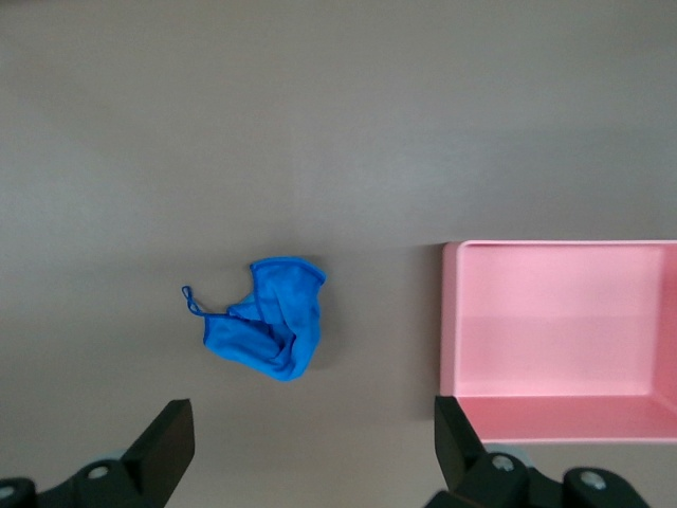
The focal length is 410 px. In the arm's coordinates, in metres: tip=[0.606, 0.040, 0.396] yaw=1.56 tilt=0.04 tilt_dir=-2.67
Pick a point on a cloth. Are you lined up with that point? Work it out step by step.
Cloth: at (267, 332)
Going straight down, the gripper lands at: (335, 274)
Gap right in the picture ≈ -0.094 m
Gap up in the picture ≈ -0.077 m
Picture right, in the arm's axes = (cos(yaw), sin(yaw)) = (cos(1.56), sin(1.56)) = (0.011, 1.000)
Picture up, in the arm's axes = (-sin(yaw), cos(yaw)) = (-1.000, 0.011)
Move = gap right * picture right + gap up * picture up = -0.094 * (0.011, 1.000) + (-0.077) * (-1.000, 0.011) = (0.076, -0.095) m
Target = tip + move = (0.606, 0.040) + (0.076, -0.095) = (0.682, -0.055) m
Distance to move = sqrt(0.076^2 + (-0.095)^2) = 0.122 m
Lined up (within 0.02 m)? 0.122 >= 0.02, so no
